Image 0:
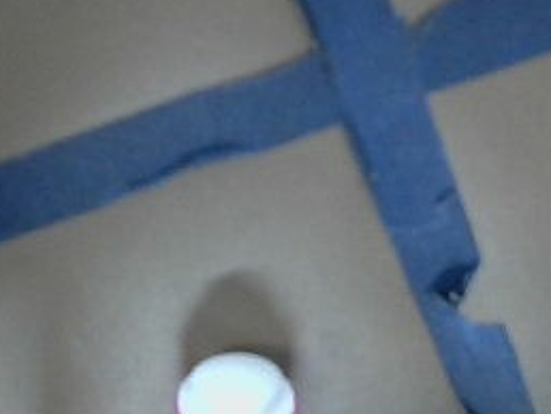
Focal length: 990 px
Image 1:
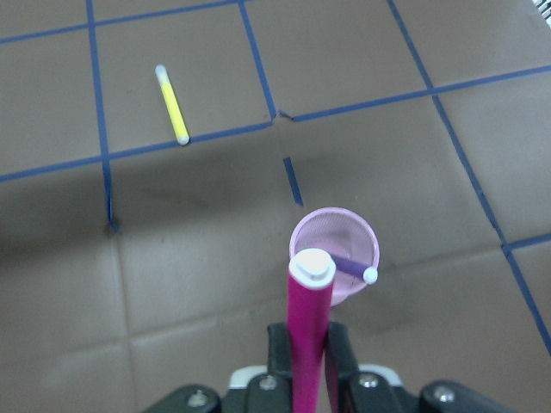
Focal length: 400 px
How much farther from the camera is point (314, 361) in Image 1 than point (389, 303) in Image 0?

2.3cm

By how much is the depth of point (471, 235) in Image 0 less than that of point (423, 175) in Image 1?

41.9cm

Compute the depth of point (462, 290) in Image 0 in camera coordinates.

approximately 12.8cm

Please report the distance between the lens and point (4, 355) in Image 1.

approximately 44.5cm

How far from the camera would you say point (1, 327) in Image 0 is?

approximately 12.8cm

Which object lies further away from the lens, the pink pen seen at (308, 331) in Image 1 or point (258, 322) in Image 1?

point (258, 322) in Image 1

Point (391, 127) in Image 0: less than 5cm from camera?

no

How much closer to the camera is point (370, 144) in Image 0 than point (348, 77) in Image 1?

48.6cm

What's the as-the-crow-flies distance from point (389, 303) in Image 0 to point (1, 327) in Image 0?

approximately 5.0cm

